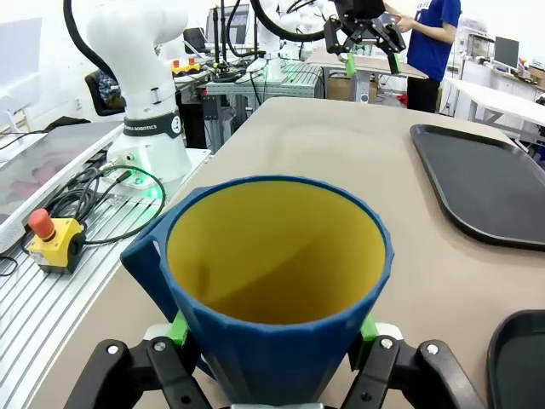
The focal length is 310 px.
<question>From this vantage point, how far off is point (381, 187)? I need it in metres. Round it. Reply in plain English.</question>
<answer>Seen from the camera, point (381, 187) lies at a depth of 0.37 m.</answer>
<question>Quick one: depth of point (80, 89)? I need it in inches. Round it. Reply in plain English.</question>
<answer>Point (80, 89) appears at a camera distance of 95 in.</answer>
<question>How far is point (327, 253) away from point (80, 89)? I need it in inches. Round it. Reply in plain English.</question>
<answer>Taking depth into account, point (327, 253) and point (80, 89) are 127 in apart.</answer>
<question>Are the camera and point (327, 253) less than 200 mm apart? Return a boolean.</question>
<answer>True</answer>
